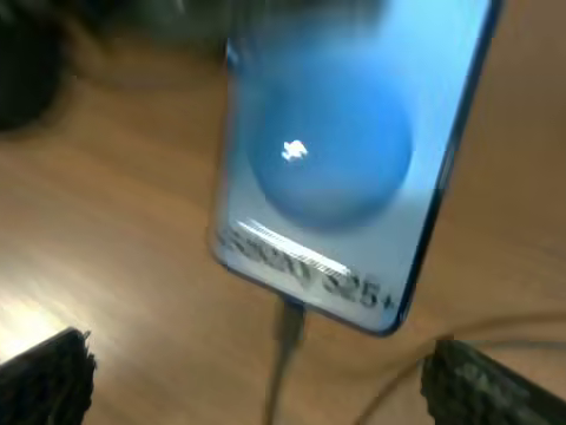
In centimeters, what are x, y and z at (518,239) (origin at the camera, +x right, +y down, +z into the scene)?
(18.2, 2.1, 30.5)

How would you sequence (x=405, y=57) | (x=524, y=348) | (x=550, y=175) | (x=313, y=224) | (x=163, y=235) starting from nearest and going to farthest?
1. (x=405, y=57)
2. (x=313, y=224)
3. (x=524, y=348)
4. (x=550, y=175)
5. (x=163, y=235)

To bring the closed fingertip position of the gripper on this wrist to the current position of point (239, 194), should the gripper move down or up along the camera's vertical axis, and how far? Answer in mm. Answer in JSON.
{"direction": "up", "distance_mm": 41}

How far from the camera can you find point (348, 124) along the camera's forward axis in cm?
11.5

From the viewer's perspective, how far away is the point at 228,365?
32.3 centimetres

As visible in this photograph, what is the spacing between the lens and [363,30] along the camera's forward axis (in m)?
0.108

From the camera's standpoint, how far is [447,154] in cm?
10.4

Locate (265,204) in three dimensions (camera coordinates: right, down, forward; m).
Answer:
(-0.006, -0.003, 0.134)

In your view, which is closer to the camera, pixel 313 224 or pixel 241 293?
pixel 313 224

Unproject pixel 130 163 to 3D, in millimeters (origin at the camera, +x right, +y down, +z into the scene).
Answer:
(-168, -54, 411)

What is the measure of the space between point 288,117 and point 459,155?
259mm

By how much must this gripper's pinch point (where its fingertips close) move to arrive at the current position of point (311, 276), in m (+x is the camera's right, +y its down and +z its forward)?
(0.015, -0.013, 0.034)

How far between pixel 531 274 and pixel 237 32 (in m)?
0.285

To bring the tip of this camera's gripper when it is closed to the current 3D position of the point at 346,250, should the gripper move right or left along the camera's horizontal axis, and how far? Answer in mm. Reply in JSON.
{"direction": "right", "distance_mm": 25}

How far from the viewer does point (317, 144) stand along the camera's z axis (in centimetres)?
12.1

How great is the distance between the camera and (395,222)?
11.2cm

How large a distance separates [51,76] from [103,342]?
0.260 meters

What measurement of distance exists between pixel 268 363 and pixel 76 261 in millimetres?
228

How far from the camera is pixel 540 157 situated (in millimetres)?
320

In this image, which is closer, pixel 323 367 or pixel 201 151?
pixel 323 367

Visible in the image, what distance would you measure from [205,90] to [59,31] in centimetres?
24.5

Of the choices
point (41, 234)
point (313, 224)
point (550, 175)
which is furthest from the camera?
point (41, 234)

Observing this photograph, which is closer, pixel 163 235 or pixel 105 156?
pixel 163 235

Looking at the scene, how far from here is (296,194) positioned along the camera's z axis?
0.416ft

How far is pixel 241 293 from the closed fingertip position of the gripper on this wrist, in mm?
250

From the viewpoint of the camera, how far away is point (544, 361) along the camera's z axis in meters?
0.277

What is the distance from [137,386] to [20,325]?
0.154 metres
